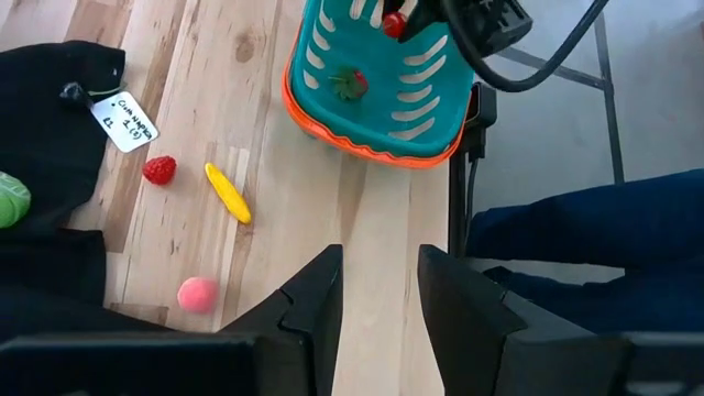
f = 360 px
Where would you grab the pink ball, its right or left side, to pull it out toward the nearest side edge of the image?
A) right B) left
B
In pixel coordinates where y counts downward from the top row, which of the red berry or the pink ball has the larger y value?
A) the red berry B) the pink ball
B
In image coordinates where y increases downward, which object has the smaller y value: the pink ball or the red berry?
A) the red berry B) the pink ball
A
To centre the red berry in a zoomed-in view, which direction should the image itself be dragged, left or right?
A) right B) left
A
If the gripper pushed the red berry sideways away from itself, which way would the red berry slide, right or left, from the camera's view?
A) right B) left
B
